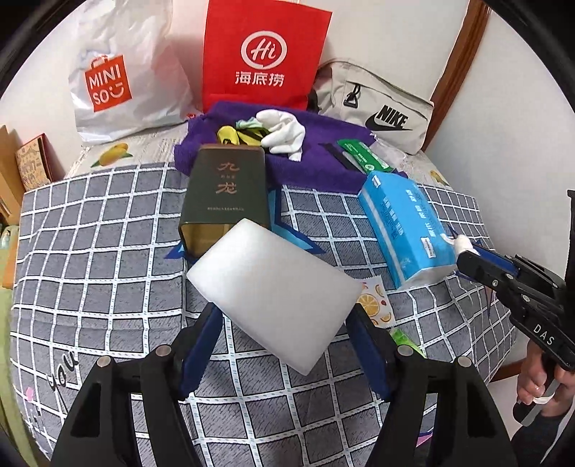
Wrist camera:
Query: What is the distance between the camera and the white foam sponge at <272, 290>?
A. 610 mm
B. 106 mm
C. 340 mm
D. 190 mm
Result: B
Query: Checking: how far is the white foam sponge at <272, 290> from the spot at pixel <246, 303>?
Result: 14 mm
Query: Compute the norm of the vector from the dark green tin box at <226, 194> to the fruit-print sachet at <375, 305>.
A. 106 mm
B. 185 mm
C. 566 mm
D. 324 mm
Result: B
